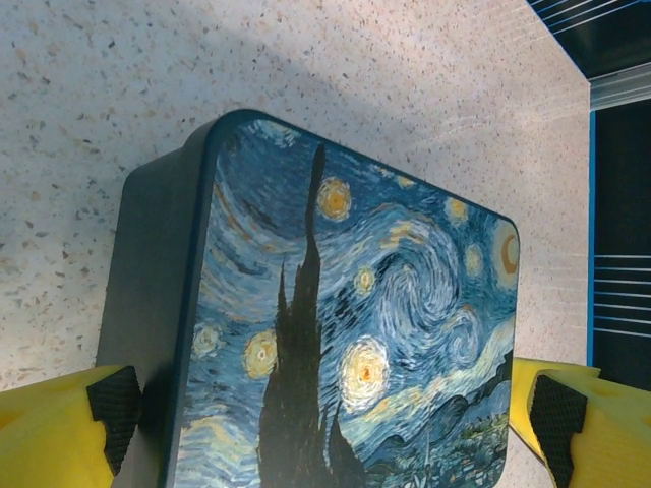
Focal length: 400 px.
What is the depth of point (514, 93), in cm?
38.8
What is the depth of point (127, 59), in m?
0.148
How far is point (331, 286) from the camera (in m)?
0.114
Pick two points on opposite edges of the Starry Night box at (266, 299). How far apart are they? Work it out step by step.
Real size ≈ 17.9 cm
Endpoints: (106, 299), (515, 299)
Apparent size = 515 - 106 = 409 px
